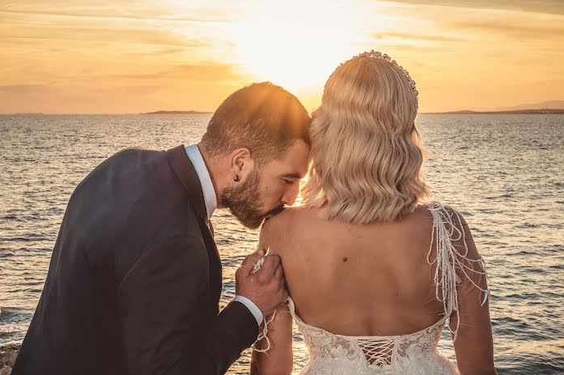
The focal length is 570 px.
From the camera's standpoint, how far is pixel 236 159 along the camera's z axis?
2662 mm

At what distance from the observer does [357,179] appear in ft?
8.85

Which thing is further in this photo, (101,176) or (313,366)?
(313,366)

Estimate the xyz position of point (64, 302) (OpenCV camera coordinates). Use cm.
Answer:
(-88, 47, 232)

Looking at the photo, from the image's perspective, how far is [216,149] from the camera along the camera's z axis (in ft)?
8.71

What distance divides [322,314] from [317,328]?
5.0 inches

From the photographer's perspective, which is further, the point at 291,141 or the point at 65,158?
the point at 65,158

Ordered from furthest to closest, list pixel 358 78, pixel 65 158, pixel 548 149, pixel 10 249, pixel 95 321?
1. pixel 548 149
2. pixel 65 158
3. pixel 10 249
4. pixel 358 78
5. pixel 95 321

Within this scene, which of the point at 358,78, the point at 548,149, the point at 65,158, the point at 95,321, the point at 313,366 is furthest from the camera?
the point at 548,149

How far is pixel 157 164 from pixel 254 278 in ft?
2.67

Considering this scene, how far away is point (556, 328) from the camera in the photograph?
1231 cm

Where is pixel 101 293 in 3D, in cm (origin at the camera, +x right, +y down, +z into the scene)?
(-72, 42, 227)

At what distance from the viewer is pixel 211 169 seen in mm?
2616

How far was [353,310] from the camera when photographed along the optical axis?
2859mm

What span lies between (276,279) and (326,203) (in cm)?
46

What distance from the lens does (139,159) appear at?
96.3 inches

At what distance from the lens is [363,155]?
8.78 ft

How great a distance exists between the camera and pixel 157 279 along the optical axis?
7.12 feet

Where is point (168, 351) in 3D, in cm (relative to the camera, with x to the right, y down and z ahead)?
(-43, 63, 219)

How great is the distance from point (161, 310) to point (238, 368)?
335 inches

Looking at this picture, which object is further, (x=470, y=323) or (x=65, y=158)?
(x=65, y=158)

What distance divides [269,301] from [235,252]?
15245 millimetres

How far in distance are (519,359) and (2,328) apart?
32.9ft
